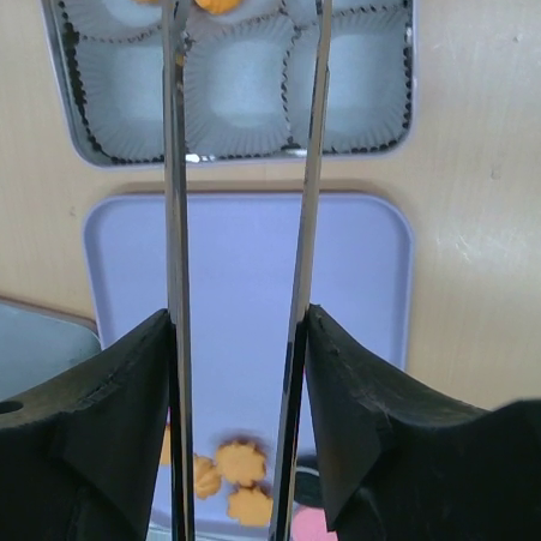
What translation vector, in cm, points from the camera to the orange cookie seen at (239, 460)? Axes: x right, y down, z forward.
(-1.4, 16.0, 37.2)
